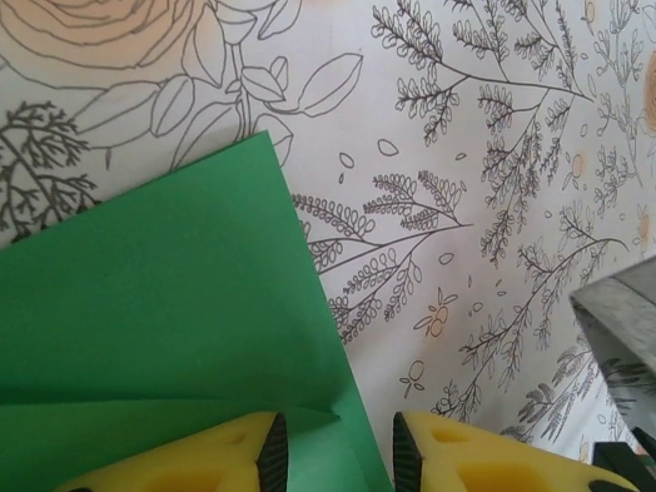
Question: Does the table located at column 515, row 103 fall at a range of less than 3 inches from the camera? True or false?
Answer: False

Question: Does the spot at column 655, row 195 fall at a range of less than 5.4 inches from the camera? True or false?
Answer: False

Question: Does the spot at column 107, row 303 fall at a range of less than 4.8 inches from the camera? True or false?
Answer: True

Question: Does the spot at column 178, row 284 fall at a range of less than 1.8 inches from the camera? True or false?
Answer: False

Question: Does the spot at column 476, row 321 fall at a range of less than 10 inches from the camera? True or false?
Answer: True

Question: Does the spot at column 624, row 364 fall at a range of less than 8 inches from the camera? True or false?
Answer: True

